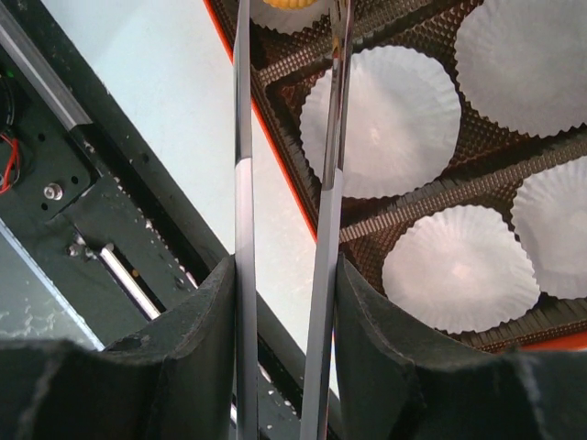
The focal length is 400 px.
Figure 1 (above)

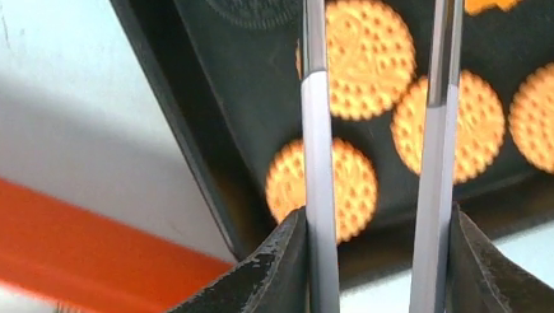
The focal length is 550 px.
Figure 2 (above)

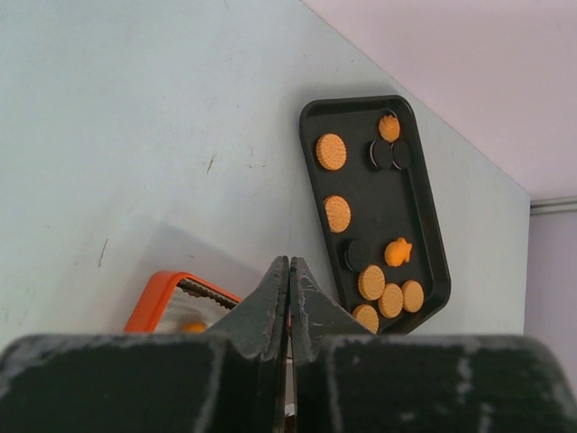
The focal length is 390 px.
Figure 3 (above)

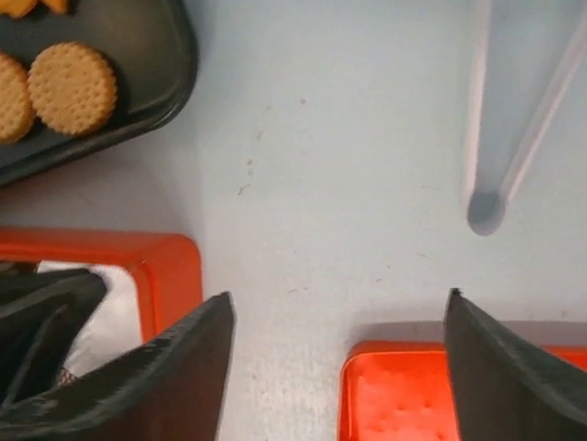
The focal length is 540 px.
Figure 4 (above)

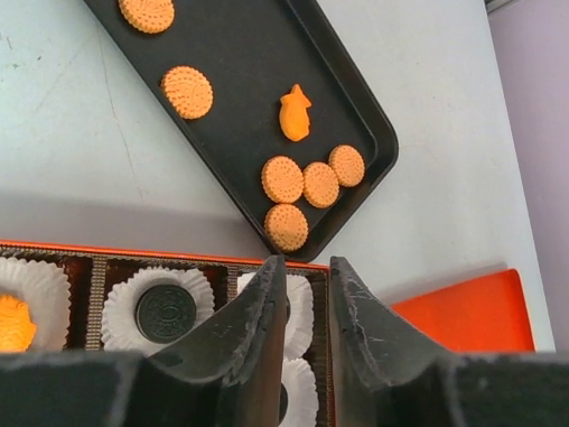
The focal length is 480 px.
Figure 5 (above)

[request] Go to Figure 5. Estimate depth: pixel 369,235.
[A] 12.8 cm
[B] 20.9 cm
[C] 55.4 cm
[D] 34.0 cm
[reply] C
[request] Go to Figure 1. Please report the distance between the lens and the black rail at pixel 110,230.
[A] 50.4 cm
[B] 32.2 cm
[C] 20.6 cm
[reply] B
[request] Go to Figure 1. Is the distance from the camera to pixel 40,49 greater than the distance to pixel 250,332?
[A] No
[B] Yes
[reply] B
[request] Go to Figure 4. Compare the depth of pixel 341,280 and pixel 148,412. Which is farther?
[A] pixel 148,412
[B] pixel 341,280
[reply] B
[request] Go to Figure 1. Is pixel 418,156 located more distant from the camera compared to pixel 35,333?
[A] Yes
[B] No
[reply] B
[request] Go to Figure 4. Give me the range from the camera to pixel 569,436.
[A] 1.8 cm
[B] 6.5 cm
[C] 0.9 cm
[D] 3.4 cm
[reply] B
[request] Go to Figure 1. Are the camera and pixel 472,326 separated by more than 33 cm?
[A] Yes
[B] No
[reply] B
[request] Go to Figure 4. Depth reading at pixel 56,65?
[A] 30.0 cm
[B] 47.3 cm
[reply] A
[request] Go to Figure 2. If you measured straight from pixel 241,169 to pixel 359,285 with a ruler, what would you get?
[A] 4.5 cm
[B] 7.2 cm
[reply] B
